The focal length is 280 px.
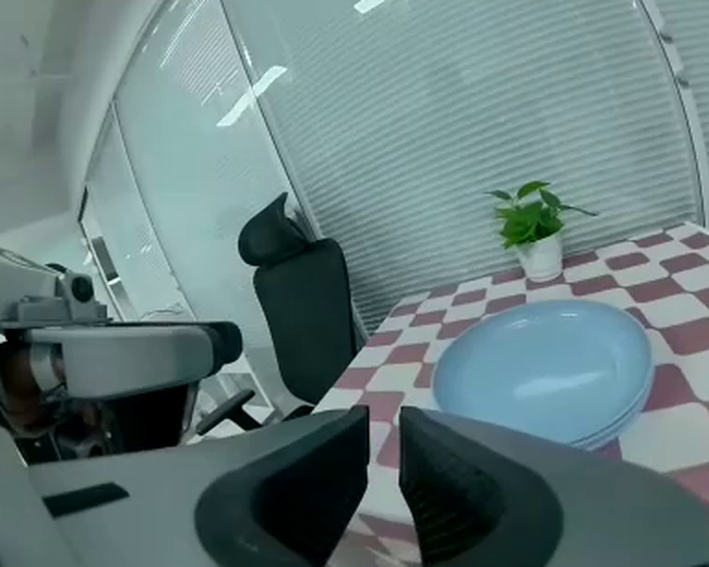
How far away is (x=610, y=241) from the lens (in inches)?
20.68

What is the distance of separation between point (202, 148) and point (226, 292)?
26.49 inches

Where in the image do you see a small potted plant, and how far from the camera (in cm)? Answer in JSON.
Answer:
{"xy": [532, 226], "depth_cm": 48.8}

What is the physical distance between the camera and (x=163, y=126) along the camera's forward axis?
1113 mm

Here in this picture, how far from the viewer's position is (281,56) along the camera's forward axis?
732 mm

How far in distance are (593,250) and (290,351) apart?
962 mm

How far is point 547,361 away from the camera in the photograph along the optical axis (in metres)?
0.30

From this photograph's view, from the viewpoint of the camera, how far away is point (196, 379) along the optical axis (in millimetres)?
114

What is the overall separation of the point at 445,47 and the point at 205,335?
2.586ft

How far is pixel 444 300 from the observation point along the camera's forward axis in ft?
2.25

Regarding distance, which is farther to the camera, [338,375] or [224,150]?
[224,150]

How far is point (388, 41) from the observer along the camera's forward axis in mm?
584

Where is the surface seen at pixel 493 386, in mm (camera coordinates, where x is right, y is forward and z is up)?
(176, 320, -135)

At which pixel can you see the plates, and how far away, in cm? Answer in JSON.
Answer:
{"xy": [545, 368], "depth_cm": 29.6}

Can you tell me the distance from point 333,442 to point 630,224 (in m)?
0.81

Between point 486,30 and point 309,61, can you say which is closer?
point 486,30

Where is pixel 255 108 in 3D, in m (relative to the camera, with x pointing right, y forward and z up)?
(-0.345, 0.824, 0.586)

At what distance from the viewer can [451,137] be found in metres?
0.62

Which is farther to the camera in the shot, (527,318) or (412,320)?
(412,320)
